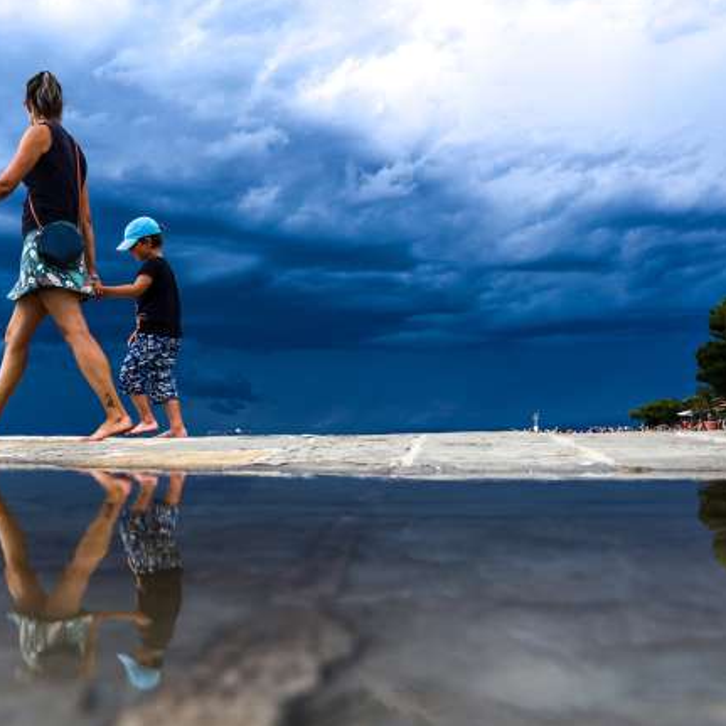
How long do you think the young child @ column 150, row 329 is?
(1) 3.6 feet
(2) 2.1 feet
(3) 1.2 feet
Answer: 1
How far do you reckon the woman @ column 37, row 273 is from the young child @ column 150, row 329?
(1) 7.5 feet
(2) 3.5 feet
Answer: 2
Before the grasp: does the young child @ column 150, row 329 fit within a 0.9 feet grip aperture?
(1) Yes
(2) No
Answer: 1
I'd like the distance from the camera to the young child @ column 150, row 329.
(1) 15.5 feet
(2) 24.6 feet
Answer: 1
